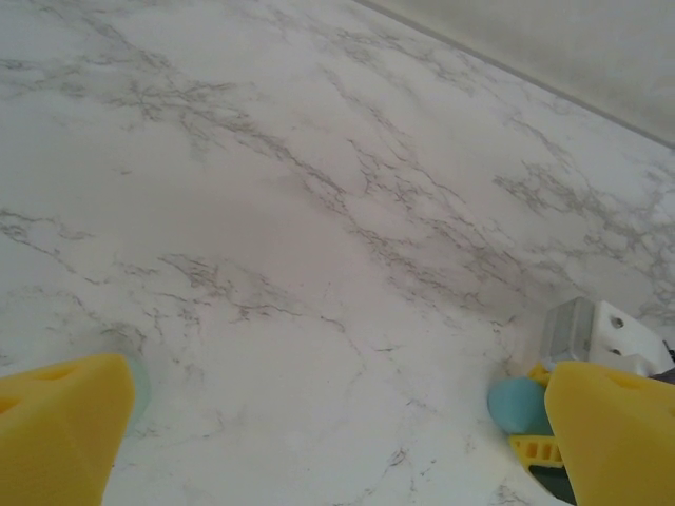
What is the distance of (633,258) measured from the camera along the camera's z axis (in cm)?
43.8

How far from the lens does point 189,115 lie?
31.2cm

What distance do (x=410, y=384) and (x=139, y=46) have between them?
0.330 metres

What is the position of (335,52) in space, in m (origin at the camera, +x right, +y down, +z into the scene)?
(0.000, -0.193, 0.395)

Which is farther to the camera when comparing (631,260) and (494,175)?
(631,260)

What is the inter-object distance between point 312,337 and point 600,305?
173 millimetres

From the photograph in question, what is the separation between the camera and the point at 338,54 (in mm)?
395

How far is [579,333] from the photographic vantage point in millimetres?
212

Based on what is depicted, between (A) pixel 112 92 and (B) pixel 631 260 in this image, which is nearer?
(A) pixel 112 92

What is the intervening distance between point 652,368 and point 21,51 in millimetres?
444

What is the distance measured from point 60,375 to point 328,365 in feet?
0.709

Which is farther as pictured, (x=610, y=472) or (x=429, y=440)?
(x=429, y=440)

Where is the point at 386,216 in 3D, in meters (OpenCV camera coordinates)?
(0.042, -0.029, 0.342)

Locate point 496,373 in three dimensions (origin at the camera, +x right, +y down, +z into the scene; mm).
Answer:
(127, 96, 323)

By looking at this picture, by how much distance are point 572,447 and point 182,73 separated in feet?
1.136

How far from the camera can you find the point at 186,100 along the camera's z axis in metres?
0.316

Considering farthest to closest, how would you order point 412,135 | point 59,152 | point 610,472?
point 412,135 > point 59,152 > point 610,472

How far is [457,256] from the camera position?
0.353 m

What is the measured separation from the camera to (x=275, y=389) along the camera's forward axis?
26.0 centimetres

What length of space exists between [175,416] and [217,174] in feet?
0.546

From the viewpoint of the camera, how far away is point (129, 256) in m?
0.259

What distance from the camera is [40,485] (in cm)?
6.7

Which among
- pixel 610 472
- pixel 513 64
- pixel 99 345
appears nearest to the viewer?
pixel 610 472
